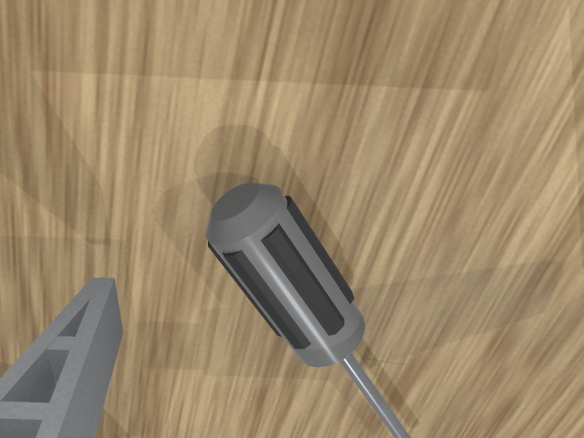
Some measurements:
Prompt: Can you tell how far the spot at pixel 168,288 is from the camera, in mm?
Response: 136 mm

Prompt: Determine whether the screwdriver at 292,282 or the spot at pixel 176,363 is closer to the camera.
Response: The screwdriver at 292,282

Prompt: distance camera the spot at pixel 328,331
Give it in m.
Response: 0.120 m

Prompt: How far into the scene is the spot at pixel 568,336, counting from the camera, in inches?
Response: 5.6 in

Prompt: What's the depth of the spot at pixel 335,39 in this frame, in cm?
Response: 10.4 cm

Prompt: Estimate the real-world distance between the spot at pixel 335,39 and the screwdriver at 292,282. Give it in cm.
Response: 4.2 cm

